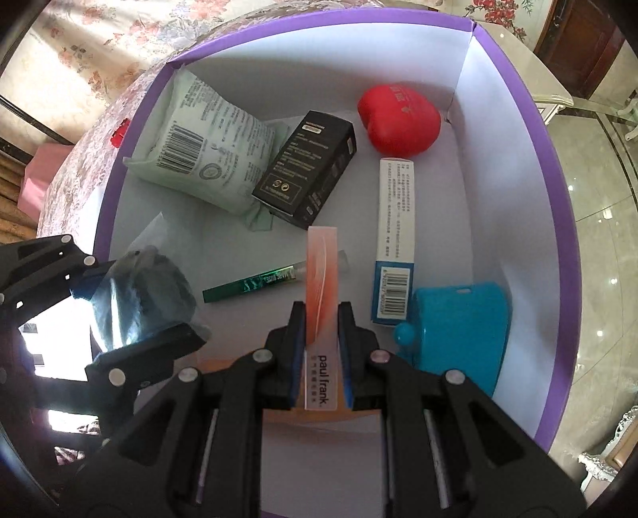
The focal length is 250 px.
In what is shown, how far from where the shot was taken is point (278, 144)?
0.641 feet

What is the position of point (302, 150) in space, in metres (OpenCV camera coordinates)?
(-0.014, -0.071, 0.157)

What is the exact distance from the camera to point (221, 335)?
18.2 cm

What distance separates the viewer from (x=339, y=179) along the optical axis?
183 mm

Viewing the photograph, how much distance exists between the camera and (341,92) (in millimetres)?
173

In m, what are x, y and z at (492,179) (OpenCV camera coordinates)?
(0.112, -0.050, 0.128)

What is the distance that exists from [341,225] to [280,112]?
125 millimetres

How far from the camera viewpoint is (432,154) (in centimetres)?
17.3

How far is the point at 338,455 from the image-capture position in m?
0.133

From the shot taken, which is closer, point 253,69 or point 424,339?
point 424,339

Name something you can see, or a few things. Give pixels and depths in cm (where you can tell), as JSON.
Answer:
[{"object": "green tube", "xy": [255, 283], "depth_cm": 17.6}, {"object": "green tissue pack", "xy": [203, 151], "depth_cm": 13.5}, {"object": "purple box", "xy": [558, 199]}, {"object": "blue case", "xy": [458, 334], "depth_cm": 10.9}, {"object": "white-and-blue carton", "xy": [394, 238], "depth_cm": 14.1}, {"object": "red heart", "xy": [398, 119], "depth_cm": 14.2}]

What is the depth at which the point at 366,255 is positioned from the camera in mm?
171

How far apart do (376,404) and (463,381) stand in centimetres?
3.0

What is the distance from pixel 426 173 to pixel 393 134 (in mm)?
44

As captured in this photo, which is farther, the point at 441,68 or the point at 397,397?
the point at 441,68

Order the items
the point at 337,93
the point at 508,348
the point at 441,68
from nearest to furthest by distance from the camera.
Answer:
the point at 508,348 → the point at 441,68 → the point at 337,93

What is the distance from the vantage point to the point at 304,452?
14.0 cm

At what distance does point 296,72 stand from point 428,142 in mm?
114
